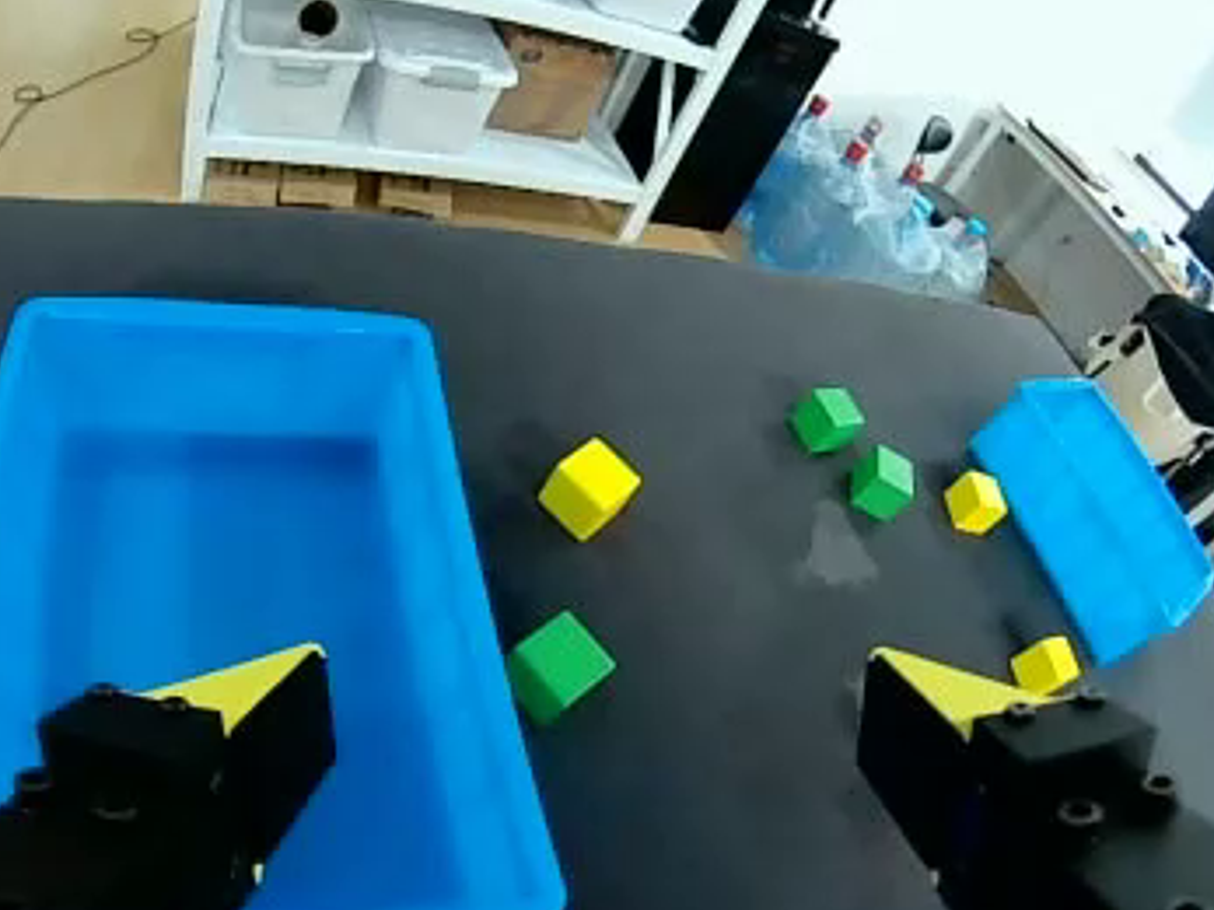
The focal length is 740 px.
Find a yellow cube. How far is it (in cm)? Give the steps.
Location: (596, 481)
Opposite edges: (558, 519), (622, 455)
Size in pixels = √((622 - 558)² + (519 - 455)²) = 91 px
Actual size ≈ 4.2 cm
Depth = focal length · actual size / size in pixels = 740 · 4.2 / 91 = 34.2 cm
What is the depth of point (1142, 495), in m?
0.523
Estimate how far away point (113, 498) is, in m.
0.254
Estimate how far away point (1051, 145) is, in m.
2.312
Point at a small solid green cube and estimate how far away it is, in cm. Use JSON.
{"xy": [883, 481], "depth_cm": 42.1}
